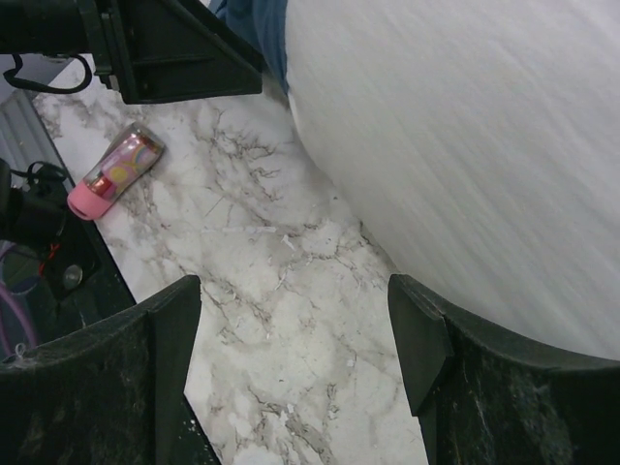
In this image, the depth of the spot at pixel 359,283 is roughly 346 millimeters.
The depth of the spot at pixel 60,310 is 453 millimeters.
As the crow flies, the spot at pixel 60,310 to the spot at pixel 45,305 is 28 millimeters.
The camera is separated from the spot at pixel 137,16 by 218 millimeters.
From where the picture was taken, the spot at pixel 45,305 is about 463 millimeters away.
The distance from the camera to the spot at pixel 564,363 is 61 millimeters.
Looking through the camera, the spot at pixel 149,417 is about 98 millimeters away.
